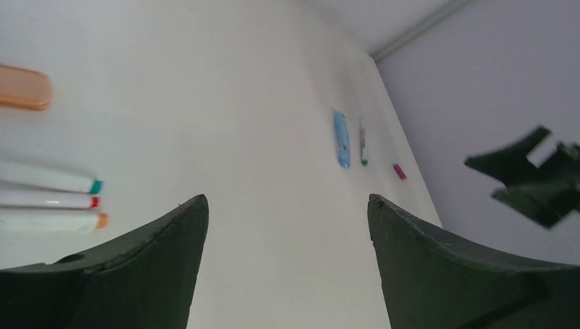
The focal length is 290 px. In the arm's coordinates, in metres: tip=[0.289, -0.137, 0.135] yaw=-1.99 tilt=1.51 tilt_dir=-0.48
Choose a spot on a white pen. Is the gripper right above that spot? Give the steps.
White pen: at (18, 219)
Where the gripper would land: (170, 257)
Offset right in the image ≈ -0.094 m
Offset up in the image ≈ 0.000 m
Image right, in the arm's axes = (cos(yaw), sin(yaw)) = (cos(-1.99), sin(-1.99)) = (-0.407, -0.913)
Image up, in the arm's axes = (-sin(yaw), cos(yaw)) = (0.913, -0.407)
Move = offset right × image right + offset up × image up = -0.094 × (-0.407, -0.913) + 0.000 × (0.913, -0.407) = (0.038, 0.086) m
Target = tip + move = (0.289, -0.137) + (0.038, 0.086) = (0.327, -0.051) m
Distance to move = √(0.038² + 0.086²) = 0.094 m
Lined up (within 0.02 m)? 0.094 ≥ 0.02, so no
